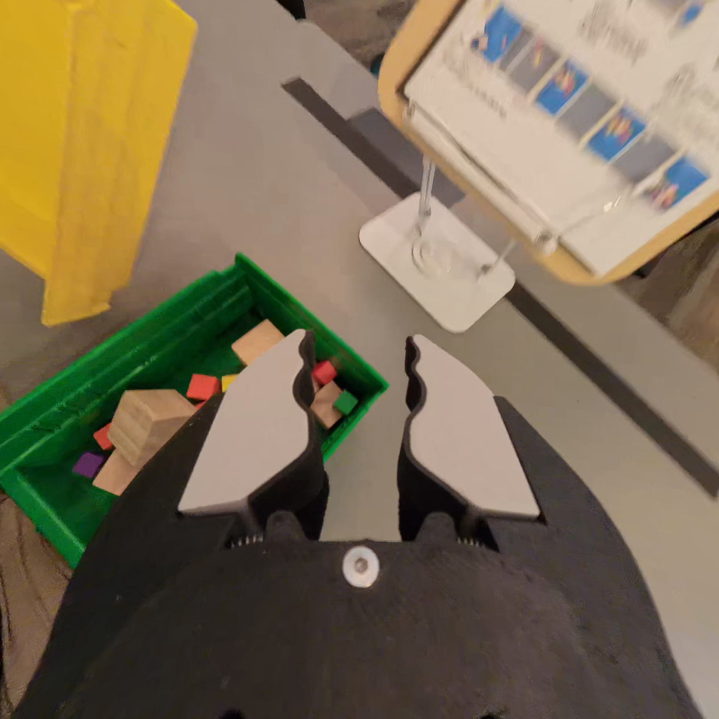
Q1. Tell me how far it is between the green box seen at (187,311) and pixel (42,596). Answer in a sentence.
A1. I get 312 mm.

Q2. Depth comparison between the green box seen at (187,311) and the stand seen at (439,272): which is farther? Answer in a sentence.
A2. The more distant is the stand.

Q3. Is pixel (309,553) nearer the camera than the cubes seen at (148,420), or is it the reverse? Answer in a sentence.
A3. The closer one is pixel (309,553).

Q4. Ranking pixel (154,152) and pixel (242,680) by distance from the camera, which comes out farther? Answer in a sentence.
A4. I think pixel (154,152).

Q5. how far away is the stand seen at (439,272) from pixel (716,136)
Tell me briefly.
A5. Close to 278 mm.

Q6. How far back is pixel (710,289) relative to pixel (716,136), as seen by the camera? Tell me briefly.
A6. Roughly 1316 mm.

Q7. Give me the range from the camera to pixel (257,105). Answer in a sentence.
A7. The camera is 532 mm from pixel (257,105).

Q8. what's the real distance pixel (242,680) to the cubes seen at (148,420)
Tell me briefly.
A8. Close to 291 mm.

